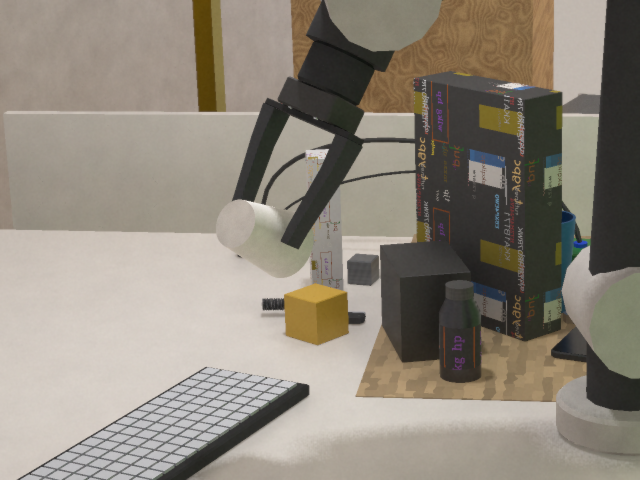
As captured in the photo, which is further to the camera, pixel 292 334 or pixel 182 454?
pixel 292 334

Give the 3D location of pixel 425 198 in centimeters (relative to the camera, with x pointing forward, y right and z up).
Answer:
(197.5, 12.5, 4.9)

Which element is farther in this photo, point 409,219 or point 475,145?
point 409,219

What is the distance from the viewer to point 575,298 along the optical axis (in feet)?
5.27

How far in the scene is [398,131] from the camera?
2488 mm

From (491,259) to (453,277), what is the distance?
101 mm

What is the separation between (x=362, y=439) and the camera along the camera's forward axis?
1.64 meters

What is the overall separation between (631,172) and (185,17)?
169.47 inches

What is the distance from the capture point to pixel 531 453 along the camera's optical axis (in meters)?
1.60

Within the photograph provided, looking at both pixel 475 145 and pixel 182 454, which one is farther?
pixel 475 145

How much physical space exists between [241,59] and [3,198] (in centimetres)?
143.9

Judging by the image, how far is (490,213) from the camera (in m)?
1.89

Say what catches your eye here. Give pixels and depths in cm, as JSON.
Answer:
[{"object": "block", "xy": [363, 269], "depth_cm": 210.4}]

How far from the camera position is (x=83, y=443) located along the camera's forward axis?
161.5cm

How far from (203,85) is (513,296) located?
7.831ft

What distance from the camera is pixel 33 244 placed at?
2341 mm

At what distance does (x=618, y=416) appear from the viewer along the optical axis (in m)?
1.58

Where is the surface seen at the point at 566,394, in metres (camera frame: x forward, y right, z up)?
(1.640, 0.242, -0.152)
